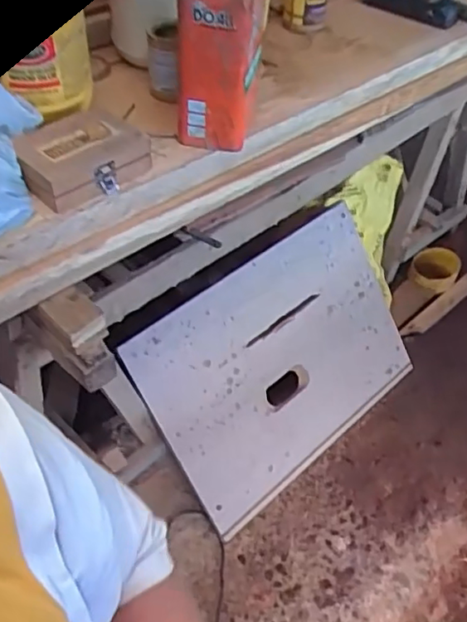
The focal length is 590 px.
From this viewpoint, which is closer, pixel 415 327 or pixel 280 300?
pixel 280 300

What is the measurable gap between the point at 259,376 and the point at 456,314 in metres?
0.825

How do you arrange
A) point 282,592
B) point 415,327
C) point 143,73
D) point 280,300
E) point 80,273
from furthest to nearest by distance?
point 415,327 > point 280,300 > point 282,592 > point 143,73 > point 80,273

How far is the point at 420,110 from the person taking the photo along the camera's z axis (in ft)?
4.637

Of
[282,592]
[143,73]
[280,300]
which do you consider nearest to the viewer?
[143,73]

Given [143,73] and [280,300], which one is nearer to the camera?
[143,73]

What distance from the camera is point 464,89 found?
1.521 meters

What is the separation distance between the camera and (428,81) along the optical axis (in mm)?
1175

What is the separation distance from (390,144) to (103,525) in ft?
4.174

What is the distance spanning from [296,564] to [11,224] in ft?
3.578

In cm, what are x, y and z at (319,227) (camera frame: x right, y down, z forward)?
(23.3, -22.5, 161.8)

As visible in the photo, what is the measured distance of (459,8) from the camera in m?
1.243

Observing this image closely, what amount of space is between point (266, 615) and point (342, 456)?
1.487 feet

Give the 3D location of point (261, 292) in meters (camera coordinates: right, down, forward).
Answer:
(0.072, -0.047, 1.521)

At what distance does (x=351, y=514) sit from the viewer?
152.0 centimetres

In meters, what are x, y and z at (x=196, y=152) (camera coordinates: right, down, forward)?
(-0.058, -0.244, 0.923)

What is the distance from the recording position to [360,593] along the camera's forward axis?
1.407 m

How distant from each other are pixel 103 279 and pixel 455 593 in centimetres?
117.8

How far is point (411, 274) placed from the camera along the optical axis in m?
2.013

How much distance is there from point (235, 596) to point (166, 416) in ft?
1.530

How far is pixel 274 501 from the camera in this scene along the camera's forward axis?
1537mm

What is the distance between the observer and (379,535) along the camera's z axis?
58.63 inches

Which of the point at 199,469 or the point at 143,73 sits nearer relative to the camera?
the point at 143,73
